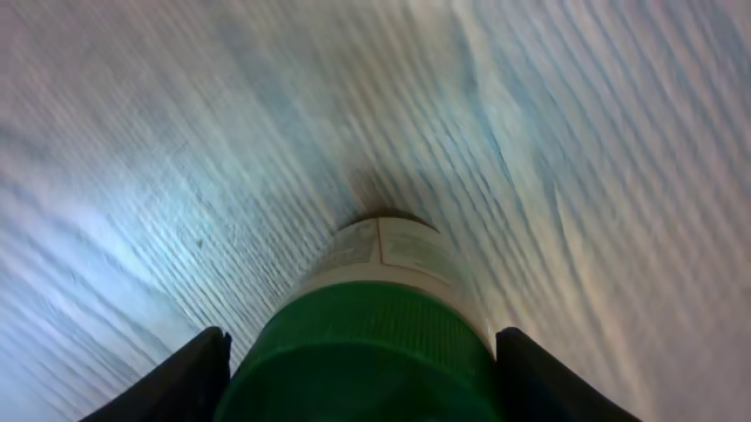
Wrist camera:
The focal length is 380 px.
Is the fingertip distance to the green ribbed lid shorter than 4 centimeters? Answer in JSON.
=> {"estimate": true}
